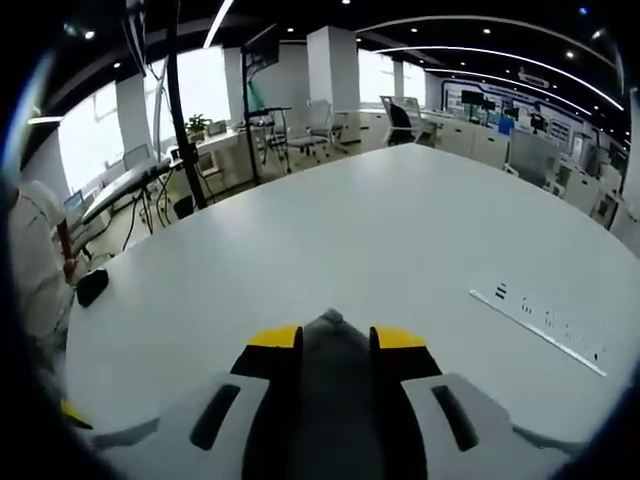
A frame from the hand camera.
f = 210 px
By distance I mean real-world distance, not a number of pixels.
A straight line from point column 375, row 249 to point column 338, row 65 would be 426 centimeters long.
Looking at point column 375, row 249 and point column 481, row 152, what sits nearer the lens is point column 375, row 249.
The camera is separated from point column 351, row 227 by 30 centimeters.
The picture puts point column 218, row 263 at a depth of 25 centimeters.
Point column 481, row 152 lies at a distance from point column 499, row 135 of about 33 centimeters.
